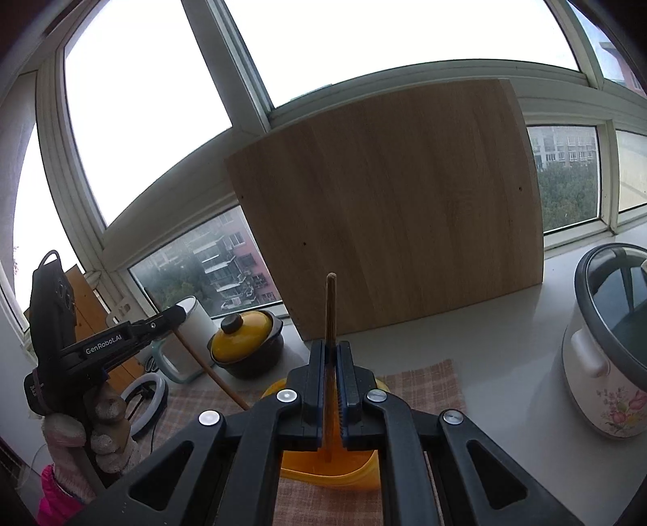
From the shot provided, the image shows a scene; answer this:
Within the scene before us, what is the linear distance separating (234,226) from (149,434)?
57.6 centimetres

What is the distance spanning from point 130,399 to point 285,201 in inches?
30.09

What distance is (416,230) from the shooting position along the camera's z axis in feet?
1.297

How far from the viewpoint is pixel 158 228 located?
51.2 centimetres

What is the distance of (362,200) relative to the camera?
389 mm

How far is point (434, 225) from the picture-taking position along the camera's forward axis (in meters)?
0.385

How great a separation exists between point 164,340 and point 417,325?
561 mm

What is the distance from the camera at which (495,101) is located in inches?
10.28

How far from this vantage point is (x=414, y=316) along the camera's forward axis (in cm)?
46.8

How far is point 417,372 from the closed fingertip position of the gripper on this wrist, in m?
0.300

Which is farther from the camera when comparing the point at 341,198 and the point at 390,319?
the point at 390,319

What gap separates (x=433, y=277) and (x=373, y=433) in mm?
410

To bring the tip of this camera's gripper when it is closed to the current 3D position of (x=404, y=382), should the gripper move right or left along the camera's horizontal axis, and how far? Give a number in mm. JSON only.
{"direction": "right", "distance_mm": 124}

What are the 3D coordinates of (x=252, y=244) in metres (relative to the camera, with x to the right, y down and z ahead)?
(-0.182, -0.090, 0.597)

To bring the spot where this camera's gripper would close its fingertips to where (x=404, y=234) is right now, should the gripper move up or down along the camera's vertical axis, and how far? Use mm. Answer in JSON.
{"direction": "up", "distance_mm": 116}

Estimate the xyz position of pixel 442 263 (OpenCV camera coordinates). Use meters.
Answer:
(0.207, -0.032, 0.411)

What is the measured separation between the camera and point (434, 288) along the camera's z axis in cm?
43.5

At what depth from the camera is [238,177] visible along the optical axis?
0.403 m

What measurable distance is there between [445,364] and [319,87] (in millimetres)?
556

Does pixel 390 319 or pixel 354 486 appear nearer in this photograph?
pixel 354 486

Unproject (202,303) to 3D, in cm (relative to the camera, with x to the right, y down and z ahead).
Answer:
(-39.3, 7.0, 72.3)

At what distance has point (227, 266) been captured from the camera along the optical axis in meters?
0.641

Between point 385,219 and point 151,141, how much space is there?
591mm

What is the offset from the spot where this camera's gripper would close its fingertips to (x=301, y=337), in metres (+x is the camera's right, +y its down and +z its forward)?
(-0.058, 0.091, 0.425)

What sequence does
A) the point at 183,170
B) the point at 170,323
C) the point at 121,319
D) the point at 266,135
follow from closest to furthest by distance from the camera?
the point at 170,323, the point at 266,135, the point at 183,170, the point at 121,319

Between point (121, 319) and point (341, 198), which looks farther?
point (121, 319)

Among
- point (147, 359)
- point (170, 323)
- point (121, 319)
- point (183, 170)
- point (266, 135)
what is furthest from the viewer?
point (147, 359)
